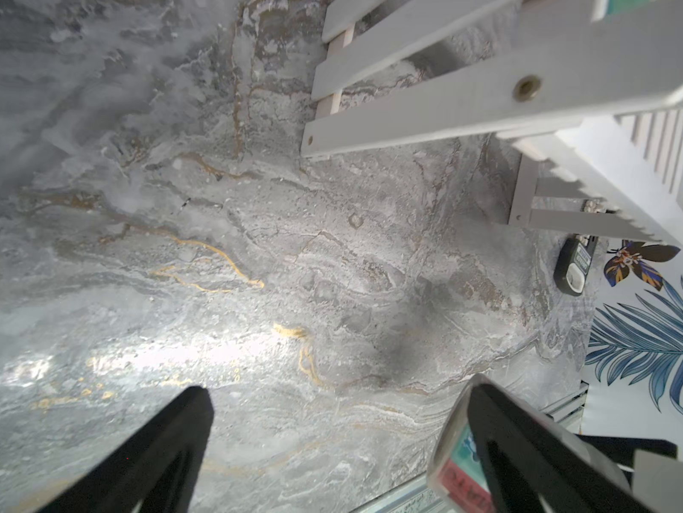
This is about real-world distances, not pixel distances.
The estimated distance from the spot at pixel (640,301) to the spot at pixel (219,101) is 83.0 cm.
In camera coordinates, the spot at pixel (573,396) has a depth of 59.8 cm.
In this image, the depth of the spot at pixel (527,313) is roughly 42.0 cm.
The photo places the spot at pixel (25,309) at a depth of 12.9 cm.
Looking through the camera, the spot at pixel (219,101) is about 15.5 cm away.
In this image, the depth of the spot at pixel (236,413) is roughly 19.5 cm.
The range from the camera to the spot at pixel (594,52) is 6.3 cm.
